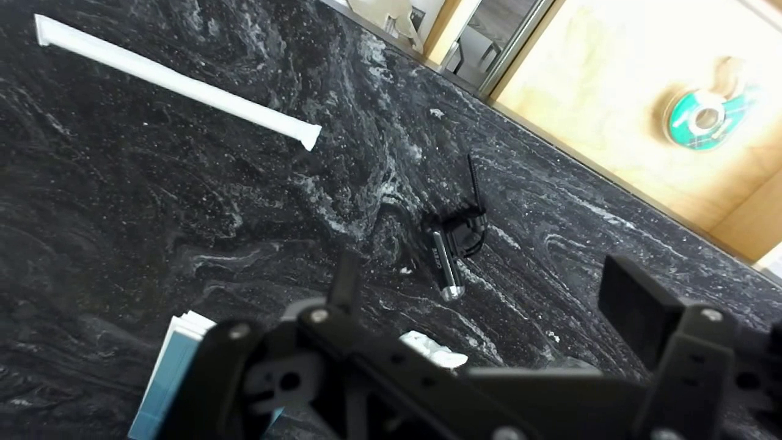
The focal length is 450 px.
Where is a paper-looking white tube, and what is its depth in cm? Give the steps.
Position in the image: (58, 34)
Edge pixels: (36, 28), (316, 139)
Span in the image = √((316 - 36)² + (139 - 28)²) = 301 px
Actual span ≈ 24.2 cm
Distance = focal length · actual span / span in the image = 450 · 24.2 / 301 = 36.2 cm
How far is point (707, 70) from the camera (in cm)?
46.6
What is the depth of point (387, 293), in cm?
46.8
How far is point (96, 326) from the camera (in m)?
0.53
